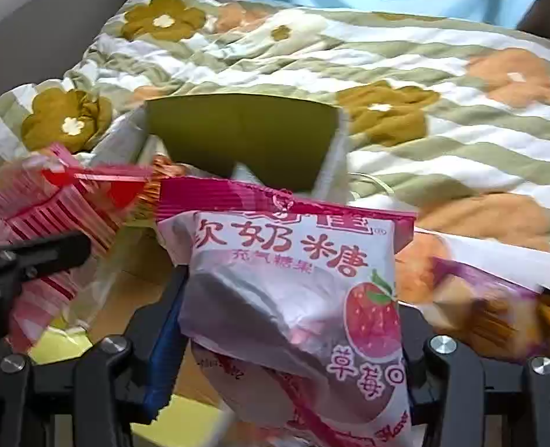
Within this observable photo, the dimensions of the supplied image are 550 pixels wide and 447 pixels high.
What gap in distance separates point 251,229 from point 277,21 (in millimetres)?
1099

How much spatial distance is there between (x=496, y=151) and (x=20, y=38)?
1.400 meters

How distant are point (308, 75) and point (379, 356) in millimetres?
890

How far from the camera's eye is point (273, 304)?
0.263 ft

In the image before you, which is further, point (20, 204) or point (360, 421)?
point (20, 204)

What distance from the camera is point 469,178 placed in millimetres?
578

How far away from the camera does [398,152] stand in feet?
2.134

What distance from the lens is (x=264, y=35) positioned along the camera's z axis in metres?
0.980

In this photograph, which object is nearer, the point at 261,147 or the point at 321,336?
the point at 321,336

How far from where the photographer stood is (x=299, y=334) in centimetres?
7.6

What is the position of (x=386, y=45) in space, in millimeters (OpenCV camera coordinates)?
(315, -487, 871)

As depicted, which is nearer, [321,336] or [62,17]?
[321,336]

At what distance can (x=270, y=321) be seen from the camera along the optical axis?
78 mm

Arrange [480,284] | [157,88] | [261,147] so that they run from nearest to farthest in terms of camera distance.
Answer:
1. [480,284]
2. [261,147]
3. [157,88]

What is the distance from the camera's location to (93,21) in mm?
1038

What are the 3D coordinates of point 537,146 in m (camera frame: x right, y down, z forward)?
(0.552, -0.144, 0.590)

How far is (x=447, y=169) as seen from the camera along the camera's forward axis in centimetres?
59.6

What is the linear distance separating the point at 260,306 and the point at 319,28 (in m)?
1.062

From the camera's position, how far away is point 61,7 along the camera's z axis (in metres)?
0.936

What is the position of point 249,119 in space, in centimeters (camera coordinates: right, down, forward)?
(-2.6, -10.5, 35.0)

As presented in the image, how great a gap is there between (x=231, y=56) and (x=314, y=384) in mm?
1057

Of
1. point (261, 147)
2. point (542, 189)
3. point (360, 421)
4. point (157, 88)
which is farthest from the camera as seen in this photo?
point (157, 88)

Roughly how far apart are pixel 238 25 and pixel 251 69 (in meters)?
0.277
